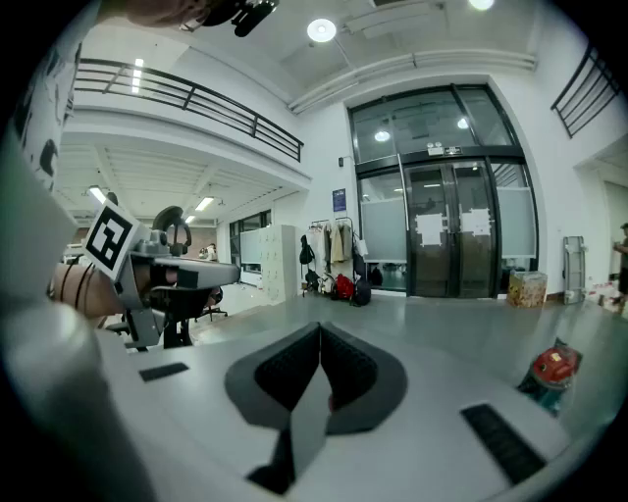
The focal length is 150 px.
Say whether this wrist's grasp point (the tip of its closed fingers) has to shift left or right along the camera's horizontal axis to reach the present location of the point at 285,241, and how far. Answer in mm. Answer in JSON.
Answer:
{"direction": "left", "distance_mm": 774}

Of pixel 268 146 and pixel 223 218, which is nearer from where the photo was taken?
pixel 268 146

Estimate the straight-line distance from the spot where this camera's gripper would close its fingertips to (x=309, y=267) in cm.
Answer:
317.4

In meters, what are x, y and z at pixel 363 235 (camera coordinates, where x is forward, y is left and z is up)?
(3.004, -0.913, 0.244)

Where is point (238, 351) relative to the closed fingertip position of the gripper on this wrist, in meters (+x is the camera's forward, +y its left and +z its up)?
(1.136, 0.840, -1.039)

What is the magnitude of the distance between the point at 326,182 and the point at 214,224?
236.21 inches

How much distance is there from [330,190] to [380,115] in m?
2.19

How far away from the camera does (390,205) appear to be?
2.67 m

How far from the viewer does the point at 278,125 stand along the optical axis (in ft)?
8.41

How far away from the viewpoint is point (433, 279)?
2.26m

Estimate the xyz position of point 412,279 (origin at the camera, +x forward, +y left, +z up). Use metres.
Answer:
(2.462, -1.732, -0.608)

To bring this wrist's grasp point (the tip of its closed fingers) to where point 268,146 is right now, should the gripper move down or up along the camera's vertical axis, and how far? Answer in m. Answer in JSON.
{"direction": "up", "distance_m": 1.792}

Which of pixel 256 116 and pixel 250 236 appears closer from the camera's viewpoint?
pixel 256 116

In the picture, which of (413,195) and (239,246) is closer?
(413,195)

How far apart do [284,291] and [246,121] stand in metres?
3.61

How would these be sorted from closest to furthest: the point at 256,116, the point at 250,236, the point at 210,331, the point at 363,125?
the point at 210,331 < the point at 256,116 < the point at 363,125 < the point at 250,236

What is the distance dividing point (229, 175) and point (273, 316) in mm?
2852

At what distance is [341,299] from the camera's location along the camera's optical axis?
267.6 cm

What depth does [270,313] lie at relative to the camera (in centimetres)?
224.0

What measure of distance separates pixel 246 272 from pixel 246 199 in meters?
2.76

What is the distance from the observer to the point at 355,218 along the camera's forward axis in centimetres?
281.0

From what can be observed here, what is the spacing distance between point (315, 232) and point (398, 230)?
1616mm

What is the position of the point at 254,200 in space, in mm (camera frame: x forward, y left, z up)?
(4324, 2058, 1486)

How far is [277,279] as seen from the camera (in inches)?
131.67

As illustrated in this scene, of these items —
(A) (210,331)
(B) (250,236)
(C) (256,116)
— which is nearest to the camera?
(A) (210,331)

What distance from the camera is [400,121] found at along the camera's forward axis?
230.9 cm

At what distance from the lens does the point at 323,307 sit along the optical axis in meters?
2.39
